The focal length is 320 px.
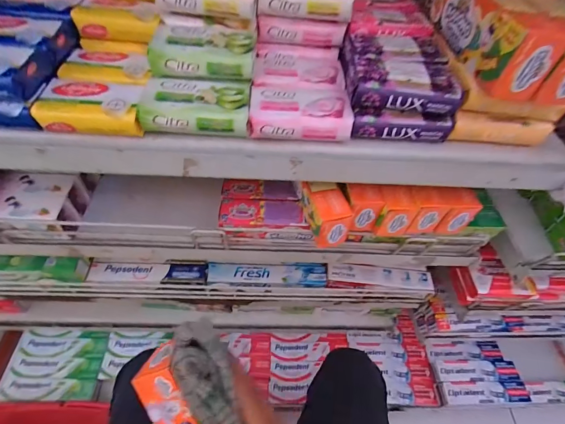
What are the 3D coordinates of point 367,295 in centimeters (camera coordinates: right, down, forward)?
(13.3, 13.1, 49.5)

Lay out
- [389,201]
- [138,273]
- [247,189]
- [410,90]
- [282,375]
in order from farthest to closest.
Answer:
1. [282,375]
2. [138,273]
3. [247,189]
4. [389,201]
5. [410,90]

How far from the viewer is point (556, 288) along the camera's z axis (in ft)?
1.595

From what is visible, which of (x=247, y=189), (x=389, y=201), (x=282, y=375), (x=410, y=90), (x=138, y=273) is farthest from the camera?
(x=282, y=375)

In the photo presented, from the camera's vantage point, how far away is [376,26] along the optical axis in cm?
29.8

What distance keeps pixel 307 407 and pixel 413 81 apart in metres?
0.524

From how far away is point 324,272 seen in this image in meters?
0.484

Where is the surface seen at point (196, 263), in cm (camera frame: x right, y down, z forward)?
(-13.0, 7.9, 47.8)

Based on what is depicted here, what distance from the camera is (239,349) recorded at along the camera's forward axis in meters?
0.807

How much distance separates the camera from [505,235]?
16.31 inches

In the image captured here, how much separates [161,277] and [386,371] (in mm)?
635

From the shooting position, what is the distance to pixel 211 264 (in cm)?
48.0

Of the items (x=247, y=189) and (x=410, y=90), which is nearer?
(x=410, y=90)

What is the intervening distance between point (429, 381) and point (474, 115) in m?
0.749

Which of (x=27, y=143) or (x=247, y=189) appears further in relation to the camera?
(x=247, y=189)

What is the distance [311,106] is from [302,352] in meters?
0.717

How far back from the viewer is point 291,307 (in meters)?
0.605

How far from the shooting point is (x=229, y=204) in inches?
13.79

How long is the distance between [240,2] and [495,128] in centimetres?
23.5

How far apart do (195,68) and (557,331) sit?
789 millimetres

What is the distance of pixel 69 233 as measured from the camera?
0.355 m

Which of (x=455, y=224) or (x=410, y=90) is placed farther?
(x=455, y=224)

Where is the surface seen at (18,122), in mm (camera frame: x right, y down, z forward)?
(-199, -67, 238)
